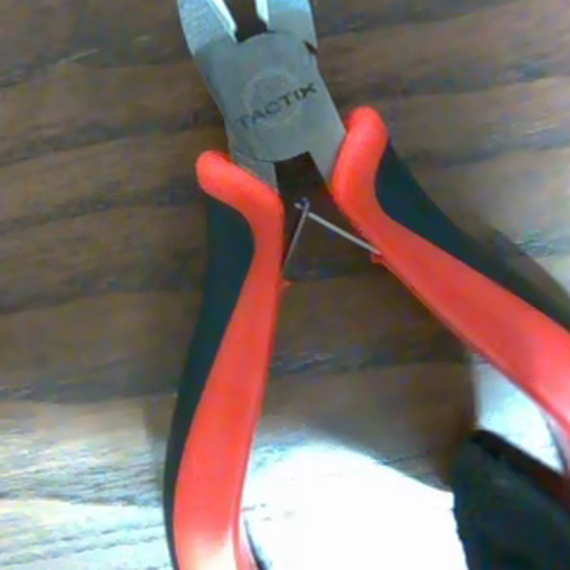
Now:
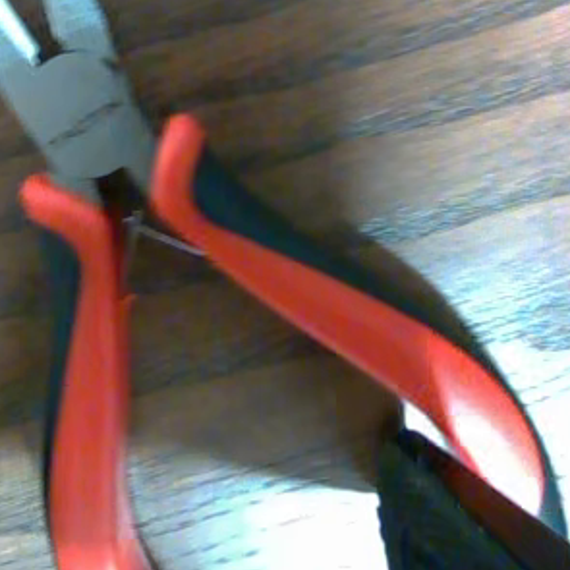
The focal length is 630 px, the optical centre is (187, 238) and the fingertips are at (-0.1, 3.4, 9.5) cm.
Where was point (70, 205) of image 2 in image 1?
[250, 185]
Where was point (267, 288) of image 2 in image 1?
[434, 287]
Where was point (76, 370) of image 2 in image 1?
[230, 345]
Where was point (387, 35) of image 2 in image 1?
out of view
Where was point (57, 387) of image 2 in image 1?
[205, 360]
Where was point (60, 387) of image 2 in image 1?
[211, 360]
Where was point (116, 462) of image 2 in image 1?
[250, 444]
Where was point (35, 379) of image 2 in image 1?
[167, 353]
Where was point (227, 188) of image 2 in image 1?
[402, 184]
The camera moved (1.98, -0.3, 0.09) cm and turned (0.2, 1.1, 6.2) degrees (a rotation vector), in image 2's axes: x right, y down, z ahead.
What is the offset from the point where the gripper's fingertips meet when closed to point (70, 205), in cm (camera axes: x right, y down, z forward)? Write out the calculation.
Match in image 1: (250, 185)
Lens distortion: small
Corrected for the turn = (250, 185) rotated by (-0.2, -1.1, -6.2) degrees = (232, 181)
Shift in x = 232 − 70 = 162 px
Pixels from centre = 232 − 187 = 45 px
Depth = (focal length × move right − pixels from centre × move ahead) ÷ shift = (630 × 1.98 − 45 × 0.09) ÷ 162 = (1247.4 − 4.05) ÷ 162 = 1243.35 ÷ 162 = 7.7 cm
Right of the camera = (x − centre x) × depth ÷ focal length = (70 − 187) × 7.7 ÷ 630 = -1.4 cm
Down from the camera = (y − centre y) × depth ÷ focal length = (205 − 238) × 7.7 ÷ 630 = -0.4 cm
From the fingertips = (right, down, depth) − fingertips = (-1.4, -0.4, 7.7) − (-0.1, 3.4, 9.5) = (-1.3, -3.8, -1.8) cm
If I closed now, would that point be between the fingertips? no
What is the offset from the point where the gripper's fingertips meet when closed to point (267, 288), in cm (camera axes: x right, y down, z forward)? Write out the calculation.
Match in image 1: (434, 287)
Lens distortion: small
Corrected for the turn = (434, 287) rotated by (-0.2, -1.1, -6.2) degrees = (424, 263)
Shift in x = 424 − 267 = 157 px
Pixels from centre = 424 − 187 = 237 px
Depth = (focal length × move right − pixels from centre × move ahead) ÷ shift = (630 × 1.98 − 237 × 0.09) ÷ 157 = (1247.4 − 21.33) ÷ 157 = 1226.07 ÷ 157 = 7.8 cm
Right of the camera = (x − centre x) × depth ÷ focal length = (267 − 187) × 7.8 ÷ 630 = 1.0 cm
Down from the camera = (y − centre y) × depth ÷ focal length = (288 − 238) × 7.8 ÷ 630 = 0.6 cm
From the fingertips = (right, down, depth) − fingertips = (1.0, 0.6, 7.8) − (-0.1, 3.4, 9.5) = (1.1, -2.8, -1.7) cm
If I closed now, would that point be between the fingertips? no
